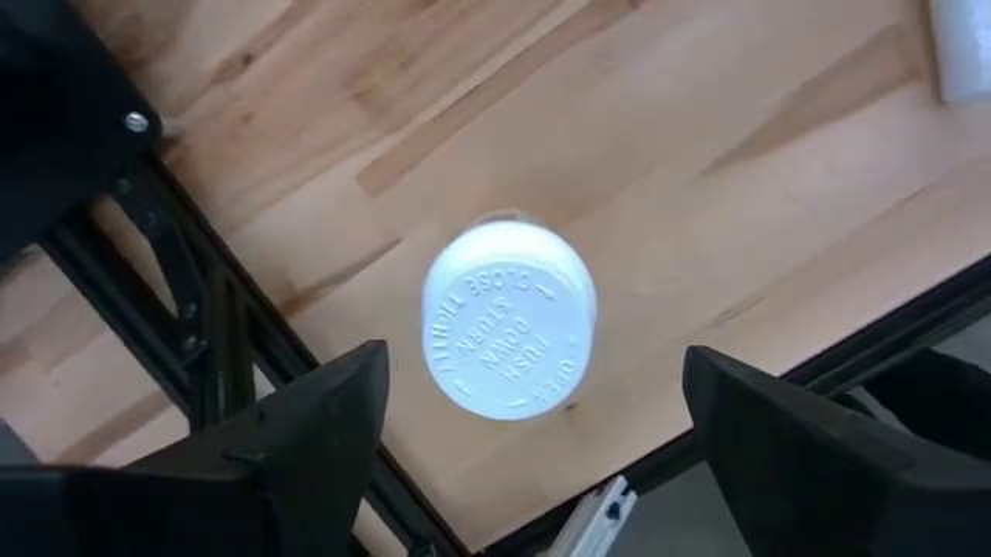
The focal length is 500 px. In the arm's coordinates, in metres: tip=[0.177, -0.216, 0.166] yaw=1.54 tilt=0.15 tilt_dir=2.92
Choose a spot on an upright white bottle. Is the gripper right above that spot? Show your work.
Upright white bottle: pixel (508, 341)
Spot straight below the gripper: (529, 321)
Error right in the image: about -0.006 m
Error up in the image: about -0.006 m
Image right, in the arm's axes = (cos(yaw), sin(yaw)) = (cos(1.54), sin(1.54)) = (0.031, 1.000)
Image up, in the arm's axes = (-sin(yaw), cos(yaw)) = (-1.000, 0.031)
Move = error right * image right + error up * image up = -0.006 * (0.031, 1.000) + (-0.006) * (-1.000, 0.031) = (0.006, -0.006) m
Target = tip + move = (0.177, -0.216) + (0.006, -0.006) = (0.183, -0.222) m
Length of the move = sqrt(0.006^2 + (-0.006)^2) = 0.008 m
Lined up (within 0.02 m)? 0.008 < 0.02, so yes
